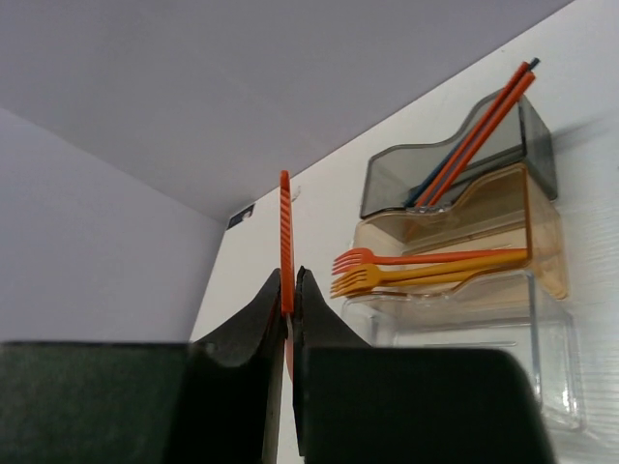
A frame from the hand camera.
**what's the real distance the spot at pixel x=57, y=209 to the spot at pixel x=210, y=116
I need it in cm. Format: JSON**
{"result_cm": 35.0}

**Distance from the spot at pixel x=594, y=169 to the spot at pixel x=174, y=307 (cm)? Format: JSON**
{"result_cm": 73.4}

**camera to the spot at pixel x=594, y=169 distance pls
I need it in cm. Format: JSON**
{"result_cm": 28.3}

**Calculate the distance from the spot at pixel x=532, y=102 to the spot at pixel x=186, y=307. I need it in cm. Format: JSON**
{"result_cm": 70.8}

